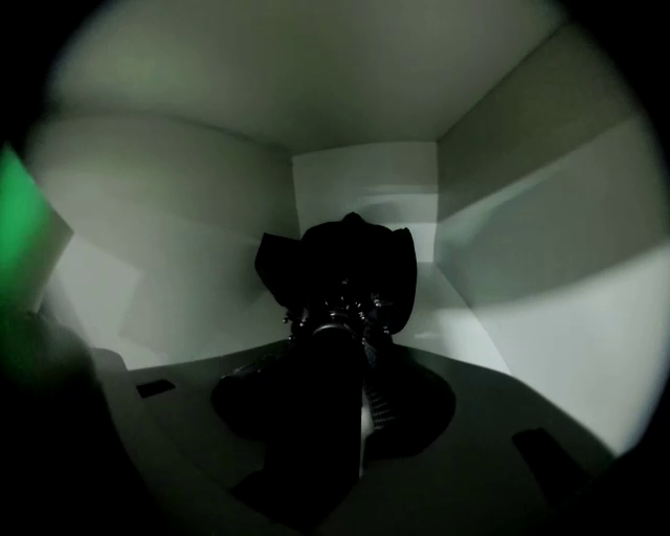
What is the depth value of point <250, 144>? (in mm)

~198 mm.

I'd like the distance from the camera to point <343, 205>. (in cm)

~30.7 cm.

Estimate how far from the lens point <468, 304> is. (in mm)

~161 mm.

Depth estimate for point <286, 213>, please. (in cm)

~30.0 cm.

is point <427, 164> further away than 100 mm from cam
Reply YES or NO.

YES.

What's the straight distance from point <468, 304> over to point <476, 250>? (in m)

~0.067 m.

